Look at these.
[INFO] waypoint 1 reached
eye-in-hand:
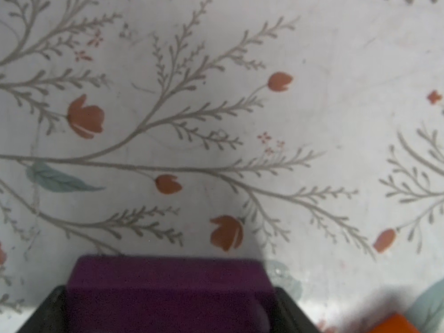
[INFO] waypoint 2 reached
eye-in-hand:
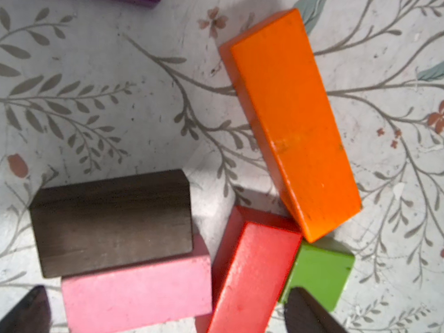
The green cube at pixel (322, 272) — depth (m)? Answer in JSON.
{"result_m": 0.153}
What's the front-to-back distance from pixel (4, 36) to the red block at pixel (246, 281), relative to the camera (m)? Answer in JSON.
{"result_m": 0.050}
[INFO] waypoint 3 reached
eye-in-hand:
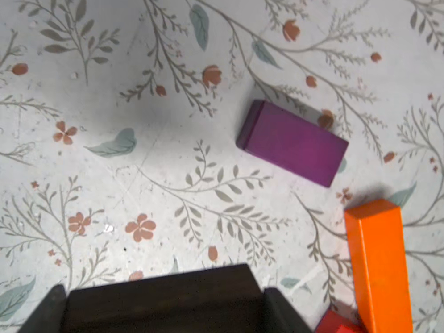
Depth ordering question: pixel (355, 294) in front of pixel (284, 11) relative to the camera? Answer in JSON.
{"result": false}
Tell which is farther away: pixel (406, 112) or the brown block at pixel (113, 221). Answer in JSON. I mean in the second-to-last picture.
{"result": "pixel (406, 112)"}
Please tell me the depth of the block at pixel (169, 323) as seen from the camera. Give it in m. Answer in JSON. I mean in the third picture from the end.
{"result_m": 0.089}
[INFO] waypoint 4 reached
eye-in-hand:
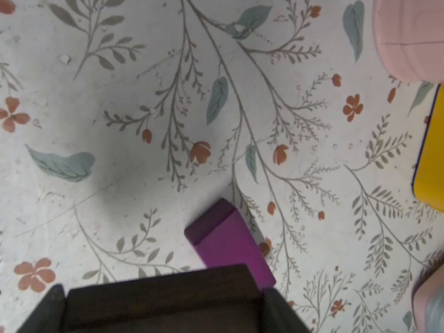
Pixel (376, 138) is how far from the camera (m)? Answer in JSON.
{"result_m": 0.226}
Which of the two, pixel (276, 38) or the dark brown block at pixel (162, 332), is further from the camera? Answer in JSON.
{"result": "pixel (276, 38)"}
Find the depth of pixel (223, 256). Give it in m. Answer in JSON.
{"result_m": 0.163}
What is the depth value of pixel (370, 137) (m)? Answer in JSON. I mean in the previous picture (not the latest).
{"result_m": 0.212}
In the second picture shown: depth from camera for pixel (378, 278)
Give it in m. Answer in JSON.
{"result_m": 0.189}
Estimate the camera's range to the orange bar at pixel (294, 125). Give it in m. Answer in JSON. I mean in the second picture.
{"result_m": 0.124}
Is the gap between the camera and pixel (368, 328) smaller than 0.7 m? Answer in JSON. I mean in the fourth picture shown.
{"result": true}
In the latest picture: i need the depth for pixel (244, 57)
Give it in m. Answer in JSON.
{"result_m": 0.154}
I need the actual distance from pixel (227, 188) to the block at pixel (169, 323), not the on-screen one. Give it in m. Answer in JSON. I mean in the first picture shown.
{"result_m": 0.040}
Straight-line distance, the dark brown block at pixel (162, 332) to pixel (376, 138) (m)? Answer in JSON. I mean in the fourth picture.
{"result_m": 0.192}
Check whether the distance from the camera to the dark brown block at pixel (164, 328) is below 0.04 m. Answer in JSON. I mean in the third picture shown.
{"result": false}
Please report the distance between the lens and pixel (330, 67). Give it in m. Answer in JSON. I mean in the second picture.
{"result_m": 0.139}
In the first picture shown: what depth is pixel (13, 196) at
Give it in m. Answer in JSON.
{"result_m": 0.085}
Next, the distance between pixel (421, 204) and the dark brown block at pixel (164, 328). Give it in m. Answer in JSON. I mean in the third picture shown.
{"result_m": 0.210}
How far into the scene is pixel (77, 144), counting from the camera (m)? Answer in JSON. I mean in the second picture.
{"result_m": 0.111}
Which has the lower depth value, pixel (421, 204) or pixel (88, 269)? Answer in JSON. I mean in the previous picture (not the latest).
{"result": "pixel (88, 269)"}
